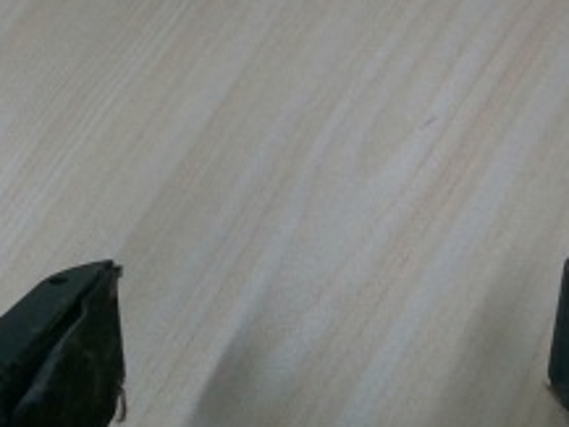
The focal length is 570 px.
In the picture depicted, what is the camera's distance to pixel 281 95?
0.485 feet

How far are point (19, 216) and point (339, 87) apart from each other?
90 millimetres

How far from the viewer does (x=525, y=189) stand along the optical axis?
0.123 metres

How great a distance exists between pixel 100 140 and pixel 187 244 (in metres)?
0.042

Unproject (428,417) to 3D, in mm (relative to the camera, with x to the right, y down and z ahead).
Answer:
(28, 40, 109)

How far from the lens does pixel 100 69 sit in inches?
6.51

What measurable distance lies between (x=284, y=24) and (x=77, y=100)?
0.202 feet

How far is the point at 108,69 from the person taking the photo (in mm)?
165

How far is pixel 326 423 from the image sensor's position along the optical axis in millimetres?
113

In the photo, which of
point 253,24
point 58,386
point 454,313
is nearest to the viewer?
point 58,386

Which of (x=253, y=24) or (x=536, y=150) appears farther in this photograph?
(x=253, y=24)

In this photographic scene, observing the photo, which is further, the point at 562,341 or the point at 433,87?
the point at 433,87

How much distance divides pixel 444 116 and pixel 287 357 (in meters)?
0.067

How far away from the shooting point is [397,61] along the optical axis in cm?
14.4

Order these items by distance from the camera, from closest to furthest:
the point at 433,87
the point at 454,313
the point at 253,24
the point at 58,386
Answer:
the point at 58,386
the point at 454,313
the point at 433,87
the point at 253,24

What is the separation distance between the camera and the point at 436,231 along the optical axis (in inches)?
4.89

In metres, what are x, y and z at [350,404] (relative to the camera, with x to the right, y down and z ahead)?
(0.013, 0.039, 0.114)

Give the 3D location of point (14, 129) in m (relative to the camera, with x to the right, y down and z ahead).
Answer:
(-0.077, -0.024, 0.164)

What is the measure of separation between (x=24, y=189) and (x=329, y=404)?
0.099 metres

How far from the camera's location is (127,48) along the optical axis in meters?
0.166

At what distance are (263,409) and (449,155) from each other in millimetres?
70

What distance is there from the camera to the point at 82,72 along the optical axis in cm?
16.7
